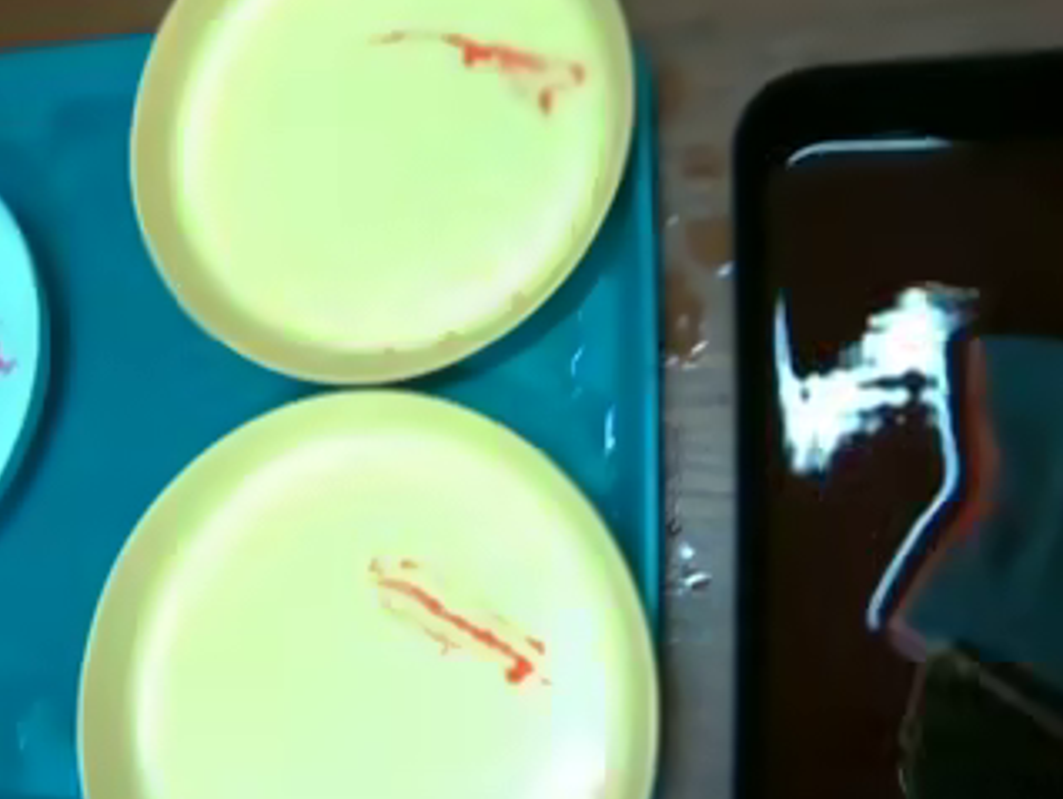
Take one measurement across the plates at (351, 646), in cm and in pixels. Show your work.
Real size ≈ 18.2 cm
Edges: (88, 646), (650, 646)
Size in the image = 650 − 88 = 562 px
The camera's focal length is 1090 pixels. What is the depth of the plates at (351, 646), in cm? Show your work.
Distance from the camera = focal length × real size ÷ size in the image = 1090 × 18.2 ÷ 562 = 35.3 cm
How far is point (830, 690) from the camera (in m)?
0.301
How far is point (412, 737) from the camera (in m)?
0.330
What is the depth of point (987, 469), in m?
0.297
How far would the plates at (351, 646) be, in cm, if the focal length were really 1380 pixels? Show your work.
Distance from the camera = focal length × real size ÷ size in the image = 1380 × 18.2 ÷ 562 = 44.7 cm
